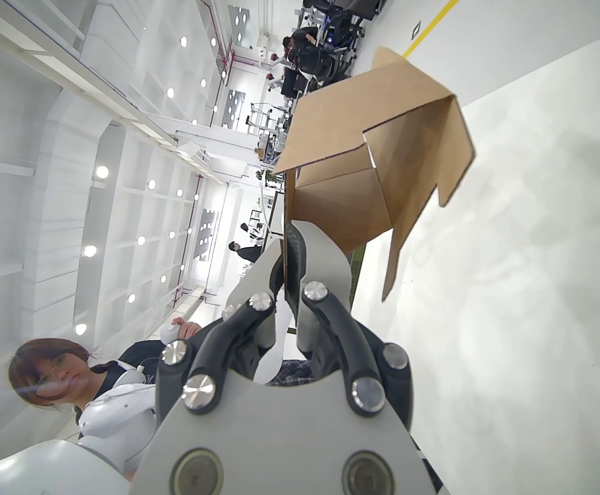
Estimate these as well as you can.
The camera is separated from point x=106, y=241 by 436cm.
The camera is separated from point x=133, y=426 by 37cm.
Relative to the camera, point x=443, y=58 sits at a depth of 139cm.
